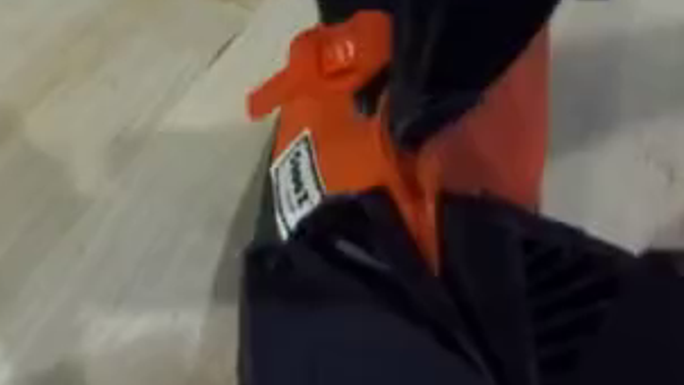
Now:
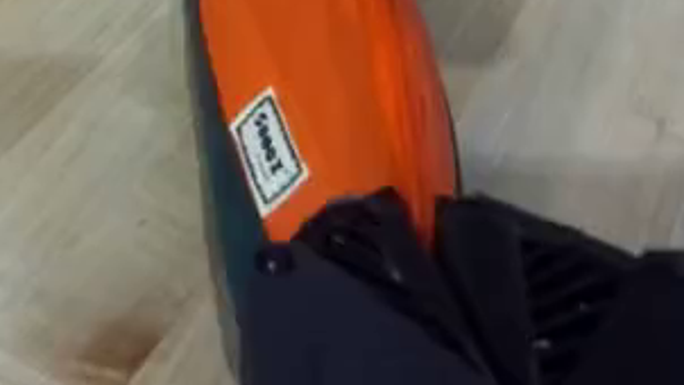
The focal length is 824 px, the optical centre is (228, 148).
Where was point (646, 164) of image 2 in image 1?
[661, 210]
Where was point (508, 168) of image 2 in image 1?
hidden
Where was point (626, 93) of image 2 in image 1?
[634, 143]
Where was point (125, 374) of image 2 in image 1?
out of view
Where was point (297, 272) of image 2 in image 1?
on the gripper
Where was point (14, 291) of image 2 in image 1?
out of view
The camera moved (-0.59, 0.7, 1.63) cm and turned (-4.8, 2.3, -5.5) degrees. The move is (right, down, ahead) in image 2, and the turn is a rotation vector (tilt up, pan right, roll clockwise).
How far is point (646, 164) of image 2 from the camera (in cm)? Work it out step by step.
In image 1: (661, 210)
Lens distortion: small
With the camera's turn undone = (661, 210) rotated by (4.8, -2.3, 5.5) degrees = (613, 179)
Parallax in x = 613 − 646 = -33 px
Pixels from centre = 613 − 228 = 385 px
Depth = (focal length × move right − pixels from centre × move ahead) / parallax = (824 × (-0.59) − 385 × 1.63) / (-33) = (-486.16 − 627.55) / (-33) = -1113.71 / (-33) = 33.7 cm
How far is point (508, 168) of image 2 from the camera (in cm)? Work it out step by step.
In image 1: hidden, so can't triangulate
Estimated depth ≈ 32.7 cm
